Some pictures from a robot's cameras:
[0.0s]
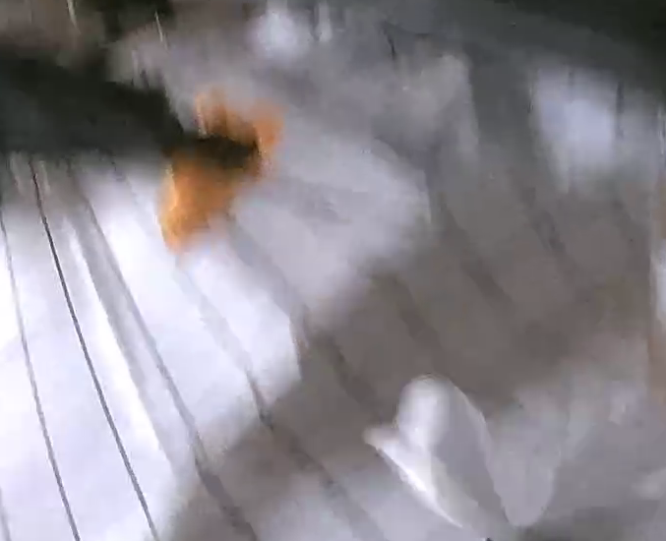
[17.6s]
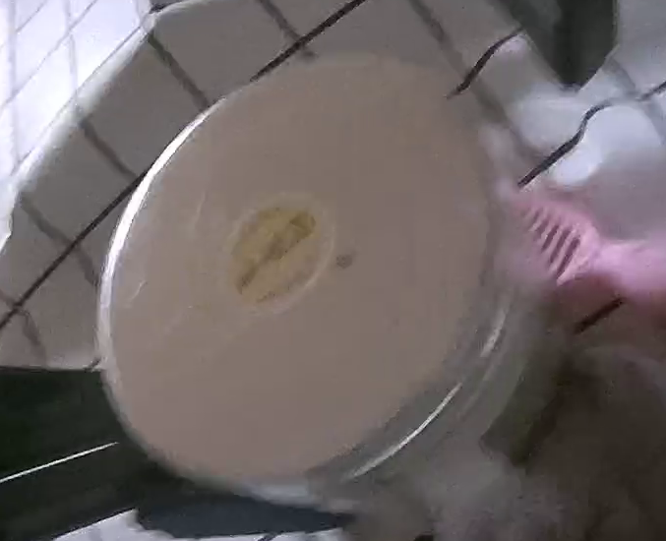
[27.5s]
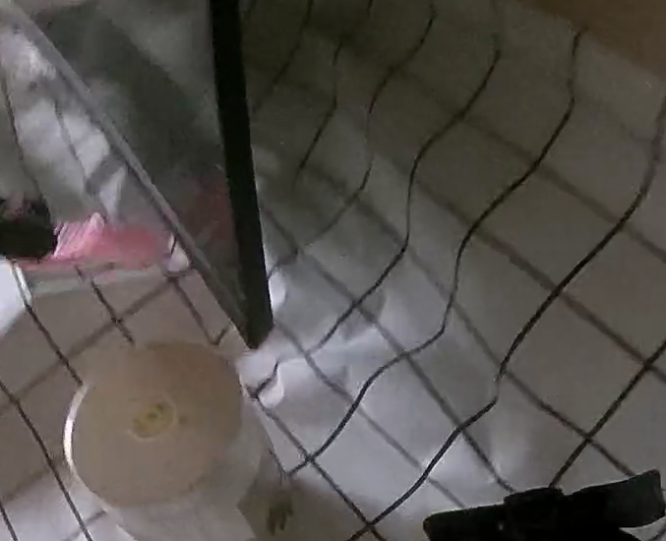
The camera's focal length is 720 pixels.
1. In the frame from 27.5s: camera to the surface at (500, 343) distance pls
30.4 cm
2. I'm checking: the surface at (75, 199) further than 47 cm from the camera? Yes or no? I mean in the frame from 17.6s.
no
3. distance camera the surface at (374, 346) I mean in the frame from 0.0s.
33.1 cm
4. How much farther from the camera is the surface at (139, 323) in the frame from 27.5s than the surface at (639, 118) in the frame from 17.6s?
23.2 cm
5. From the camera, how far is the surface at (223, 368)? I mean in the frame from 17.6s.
10.5 cm
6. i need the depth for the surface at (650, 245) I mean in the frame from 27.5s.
27.8 cm
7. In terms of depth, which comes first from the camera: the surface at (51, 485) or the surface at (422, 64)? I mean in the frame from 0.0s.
the surface at (51, 485)
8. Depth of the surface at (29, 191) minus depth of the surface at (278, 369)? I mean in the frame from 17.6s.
16.2 cm
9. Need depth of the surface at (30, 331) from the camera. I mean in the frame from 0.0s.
47.3 cm
